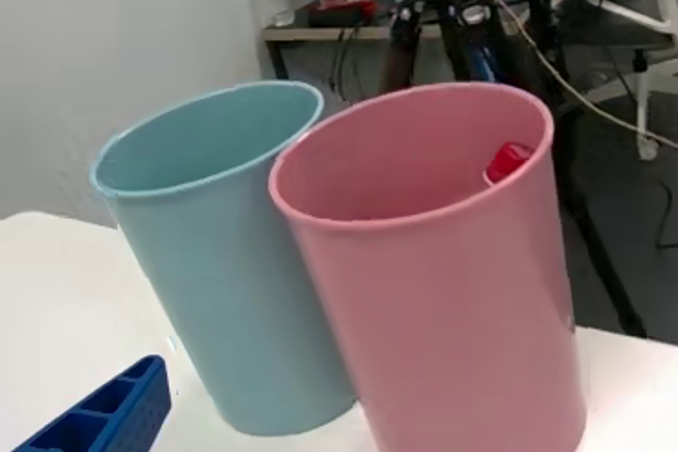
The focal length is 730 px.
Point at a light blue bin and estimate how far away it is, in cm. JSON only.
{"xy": [232, 259], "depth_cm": 45.9}
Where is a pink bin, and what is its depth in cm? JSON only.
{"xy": [443, 309], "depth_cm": 36.9}
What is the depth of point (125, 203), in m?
0.441
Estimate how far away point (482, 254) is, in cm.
36.0
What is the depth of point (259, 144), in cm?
58.4
